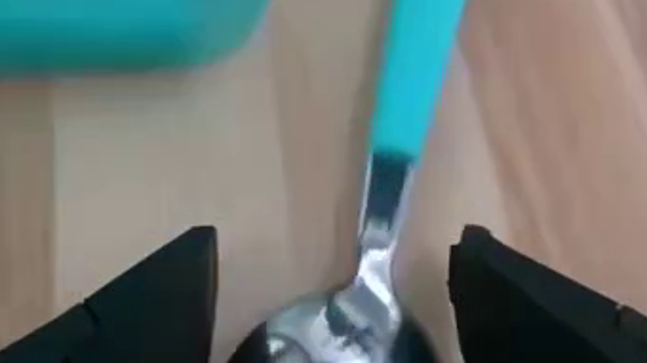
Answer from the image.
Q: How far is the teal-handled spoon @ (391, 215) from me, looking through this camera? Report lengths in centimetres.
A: approximately 12.0 cm
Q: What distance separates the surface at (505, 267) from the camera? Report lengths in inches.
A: approximately 3.6 in
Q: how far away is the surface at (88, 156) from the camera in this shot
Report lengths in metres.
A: approximately 0.122 m
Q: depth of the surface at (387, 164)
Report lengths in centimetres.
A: approximately 12.4 cm
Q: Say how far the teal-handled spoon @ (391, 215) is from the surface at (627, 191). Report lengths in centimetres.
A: approximately 5.6 cm
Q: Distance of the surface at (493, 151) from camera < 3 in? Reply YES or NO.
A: NO
